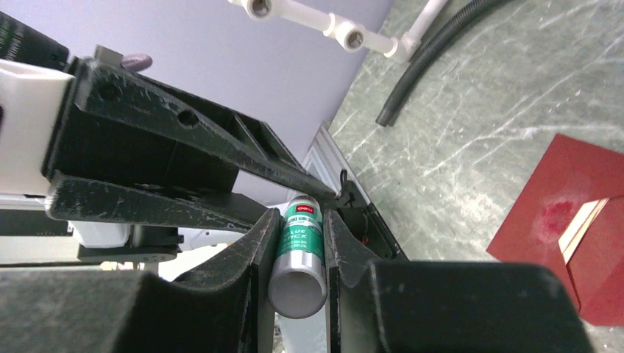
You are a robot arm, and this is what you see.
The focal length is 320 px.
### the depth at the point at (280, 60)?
65.9 cm

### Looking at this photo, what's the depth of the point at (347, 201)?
66.5 cm

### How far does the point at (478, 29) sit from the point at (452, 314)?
53.9 cm

